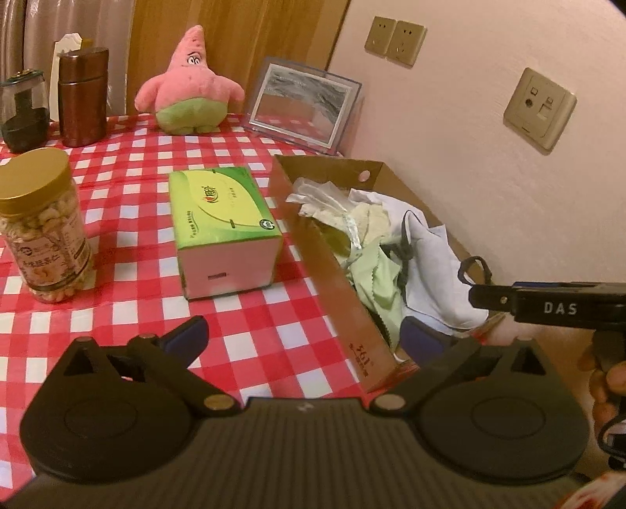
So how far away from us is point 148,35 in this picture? 44.2 cm.
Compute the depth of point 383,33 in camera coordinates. 46.5 cm.
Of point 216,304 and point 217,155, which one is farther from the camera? Point 217,155.
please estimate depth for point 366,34 51.7 cm.
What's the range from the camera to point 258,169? 50.3 cm.
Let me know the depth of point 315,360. 27.0 cm.
